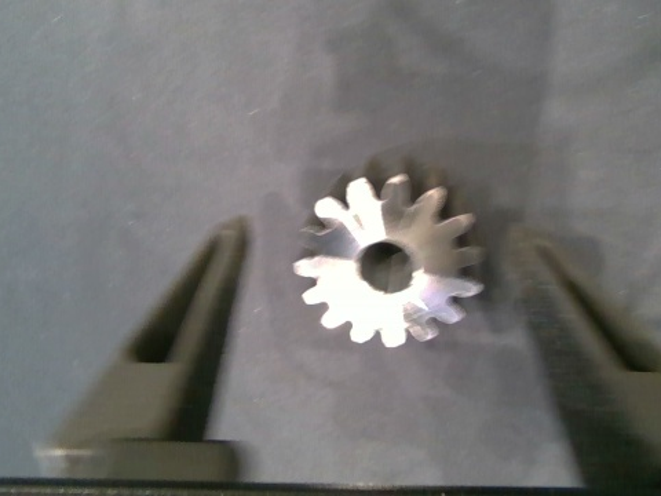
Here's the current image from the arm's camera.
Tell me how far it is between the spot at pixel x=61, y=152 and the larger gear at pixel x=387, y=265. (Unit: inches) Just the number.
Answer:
4.9
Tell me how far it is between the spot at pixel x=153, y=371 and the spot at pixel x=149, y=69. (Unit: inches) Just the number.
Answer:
4.2
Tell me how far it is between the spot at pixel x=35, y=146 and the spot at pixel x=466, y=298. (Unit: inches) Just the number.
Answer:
6.4
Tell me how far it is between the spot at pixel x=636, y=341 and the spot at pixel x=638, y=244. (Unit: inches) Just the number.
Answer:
2.8
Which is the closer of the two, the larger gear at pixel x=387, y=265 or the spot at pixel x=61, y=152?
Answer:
larger gear at pixel x=387, y=265
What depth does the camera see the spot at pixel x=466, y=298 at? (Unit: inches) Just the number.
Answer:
6.1
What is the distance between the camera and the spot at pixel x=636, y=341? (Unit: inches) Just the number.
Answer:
3.2
